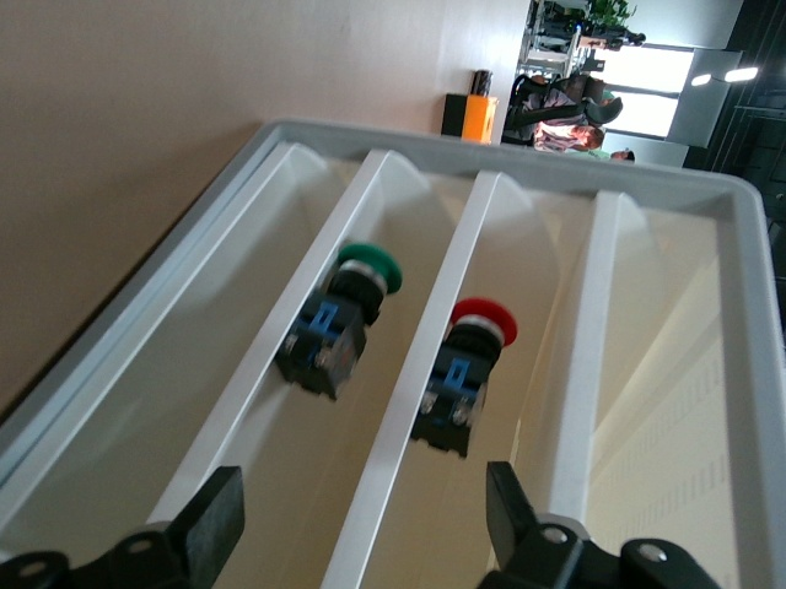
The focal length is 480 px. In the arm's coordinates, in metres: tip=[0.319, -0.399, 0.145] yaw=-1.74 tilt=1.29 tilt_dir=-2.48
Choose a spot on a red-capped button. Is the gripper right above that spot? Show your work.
Red-capped button: pixel (473, 369)
Going straight down, the gripper lands at: (71, 369)
Offset right in the image ≈ 0.080 m
Offset up in the image ≈ -0.030 m
Image right, in the arm's axes = (cos(yaw), sin(yaw)) = (cos(-1.74), sin(-1.74)) = (-0.168, -0.986)
Image up, in the arm's axes = (-sin(yaw), cos(yaw)) = (0.986, -0.168)
Move = offset right × image right + offset up × image up = 0.080 × (-0.168, -0.986) + (-0.030) × (0.986, -0.168) = (-0.043, -0.074) m
Goal = tip + move = (0.319, -0.399) + (-0.043, -0.074) = (0.276, -0.473) m
Length of the move = √((-0.043)² + (-0.074)²) = 0.086 m
Lined up (within 0.02 m)? 0.086 ≥ 0.02, so no
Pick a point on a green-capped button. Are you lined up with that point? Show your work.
Green-capped button: pixel (345, 319)
Going straight down, the gripper lands at: (71, 369)
Offset right in the image ≈ 0.071 m
Offset up in the image ≈ -0.007 m (measured parallel to the ground, though from here the point appears above the landing spot)
Image right, in the arm's axes = (cos(yaw), sin(yaw)) = (cos(-1.74), sin(-1.74)) = (-0.168, -0.986)
Image up, in the arm's axes = (-sin(yaw), cos(yaw)) = (0.986, -0.168)
Move = offset right × image right + offset up × image up = 0.071 × (-0.168, -0.986) + (-0.007) × (0.986, -0.168) = (-0.019, -0.069) m
Goal = tip + move = (0.319, -0.399) + (-0.019, -0.069) = (0.300, -0.468) m
Length of the move = √((-0.019)² + (-0.069)²) = 0.072 m
Lined up (within 0.02 m)? 0.072 ≥ 0.02, so no
